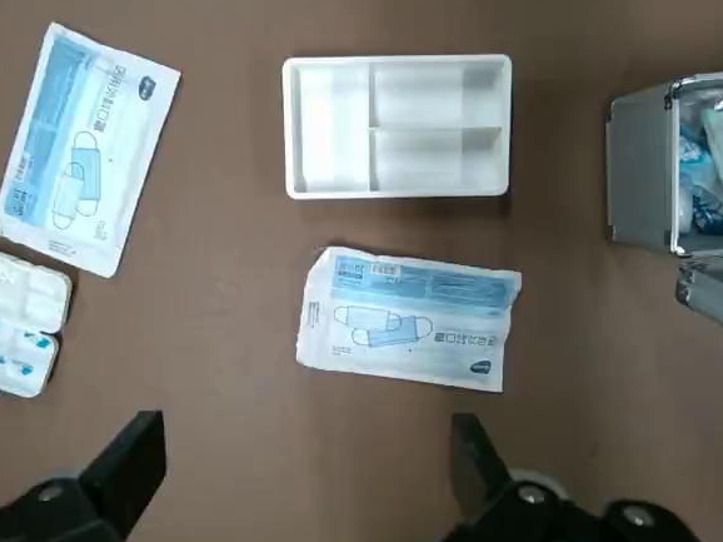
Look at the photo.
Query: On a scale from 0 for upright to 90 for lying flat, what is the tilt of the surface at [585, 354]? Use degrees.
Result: about 90 degrees
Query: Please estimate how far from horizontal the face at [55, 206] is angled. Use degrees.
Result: about 2 degrees
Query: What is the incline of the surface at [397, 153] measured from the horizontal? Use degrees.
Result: about 0 degrees
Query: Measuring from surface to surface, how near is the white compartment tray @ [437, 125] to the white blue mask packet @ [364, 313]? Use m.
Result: about 0.054 m
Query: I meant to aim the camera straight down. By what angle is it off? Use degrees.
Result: about 10 degrees
